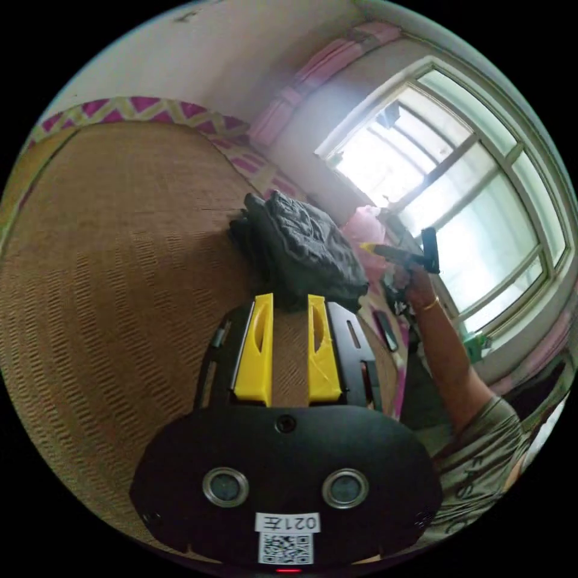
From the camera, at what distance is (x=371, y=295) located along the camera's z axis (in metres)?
0.863

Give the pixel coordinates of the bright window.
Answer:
(469, 193)

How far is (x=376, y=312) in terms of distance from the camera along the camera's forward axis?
0.779 metres

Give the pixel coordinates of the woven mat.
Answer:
(114, 258)

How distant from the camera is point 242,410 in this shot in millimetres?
50

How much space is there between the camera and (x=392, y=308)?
945 mm
